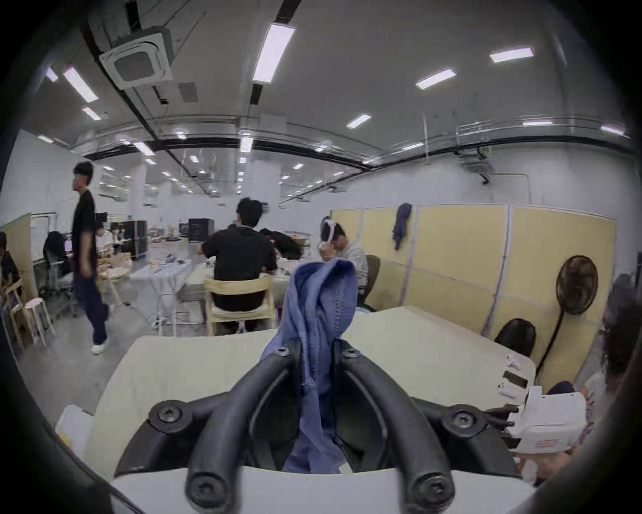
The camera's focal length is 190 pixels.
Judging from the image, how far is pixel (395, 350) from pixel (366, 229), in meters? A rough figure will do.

2.0 meters

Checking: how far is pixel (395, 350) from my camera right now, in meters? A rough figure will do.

0.9 meters

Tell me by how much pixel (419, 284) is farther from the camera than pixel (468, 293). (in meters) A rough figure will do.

0.5 meters

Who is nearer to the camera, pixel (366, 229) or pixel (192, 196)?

pixel (366, 229)

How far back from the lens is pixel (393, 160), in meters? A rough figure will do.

7.1 meters

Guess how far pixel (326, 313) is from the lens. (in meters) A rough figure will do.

0.1 meters

